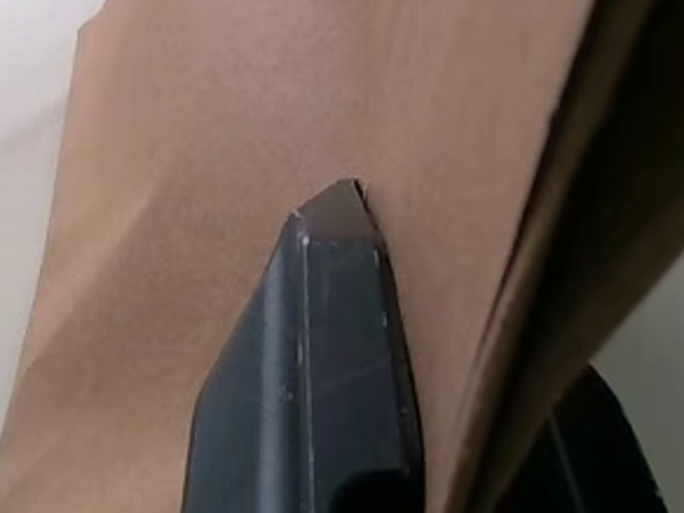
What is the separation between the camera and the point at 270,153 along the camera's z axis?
0.373 ft

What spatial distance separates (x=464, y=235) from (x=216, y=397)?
22mm

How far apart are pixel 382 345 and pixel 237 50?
71mm

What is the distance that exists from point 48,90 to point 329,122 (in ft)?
0.457

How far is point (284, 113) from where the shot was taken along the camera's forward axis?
0.114 metres

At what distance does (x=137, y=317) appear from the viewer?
12.6cm

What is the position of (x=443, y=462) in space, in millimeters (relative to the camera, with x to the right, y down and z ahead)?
(7, 14, 66)

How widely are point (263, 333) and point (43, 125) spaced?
0.537 ft

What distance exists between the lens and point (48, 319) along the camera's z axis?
15.4cm

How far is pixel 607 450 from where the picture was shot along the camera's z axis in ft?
0.223

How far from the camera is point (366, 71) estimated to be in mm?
105

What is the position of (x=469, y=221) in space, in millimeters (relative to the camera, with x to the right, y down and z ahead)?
(9, -3, 68)

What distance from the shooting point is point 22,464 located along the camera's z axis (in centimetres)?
13.6

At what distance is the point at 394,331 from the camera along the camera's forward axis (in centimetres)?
6.9

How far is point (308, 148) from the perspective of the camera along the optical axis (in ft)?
0.359

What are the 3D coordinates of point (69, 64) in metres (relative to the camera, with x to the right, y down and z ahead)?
(-0.071, -0.050, 0.233)

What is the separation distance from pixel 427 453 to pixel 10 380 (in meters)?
0.109
